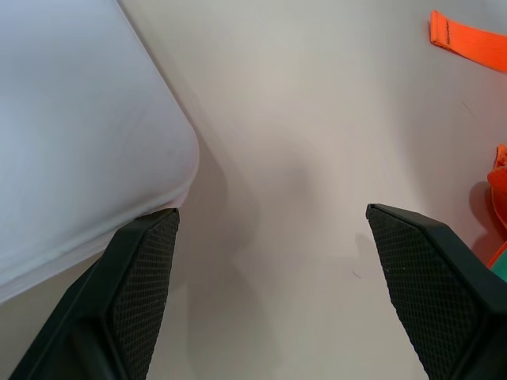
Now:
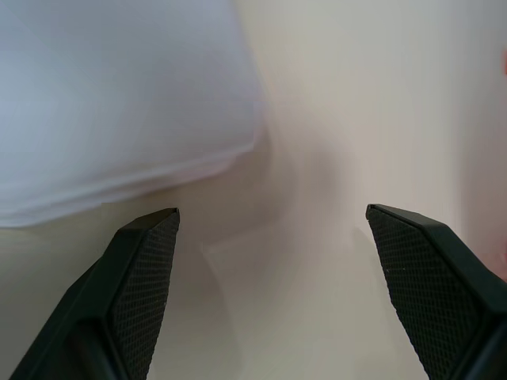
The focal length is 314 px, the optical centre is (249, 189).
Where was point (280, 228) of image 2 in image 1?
[241, 240]
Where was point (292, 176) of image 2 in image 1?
[243, 188]
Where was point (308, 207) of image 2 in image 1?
[265, 213]
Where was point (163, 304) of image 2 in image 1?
on the gripper
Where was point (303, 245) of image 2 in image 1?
[268, 251]
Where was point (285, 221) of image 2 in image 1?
[245, 232]
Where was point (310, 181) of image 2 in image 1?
[261, 189]
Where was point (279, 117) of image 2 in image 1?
[217, 136]
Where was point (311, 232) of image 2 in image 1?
[273, 236]
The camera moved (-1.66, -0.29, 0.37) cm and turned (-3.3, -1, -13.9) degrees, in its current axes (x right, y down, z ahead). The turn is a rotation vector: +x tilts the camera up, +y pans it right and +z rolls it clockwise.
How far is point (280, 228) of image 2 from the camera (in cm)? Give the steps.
Same point in image 1: (241, 240)
Lens distortion: small
Corrected for the turn = (241, 240) rotated by (3.3, 1, 13.9) degrees = (237, 219)
Disparity in x = 237 - 280 = -43 px
Pixels from centre = 237 - 249 = -12 px
Depth = (focal length * move right - pixels from centre * move ahead) / disparity = (314 * (-1.66) - (-12) * 0.37) / (-43) = (-521.24 - (-4.44)) / (-43) = -516.8 / (-43) = 12.0 cm
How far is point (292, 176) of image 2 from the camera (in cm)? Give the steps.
Same point in image 1: (243, 188)
Lens distortion: small
Corrected for the turn = (243, 188) rotated by (3.3, 1, 13.9) degrees = (251, 169)
Disparity in x = 251 - 292 = -41 px
Pixels from centre = 251 - 249 = 2 px
Depth = (focal length * move right - pixels from centre * move ahead) / disparity = (314 * (-1.66) - 2 * 0.37) / (-41) = (-521.24 - 0.74) / (-41) = -521.98 / (-41) = 12.7 cm
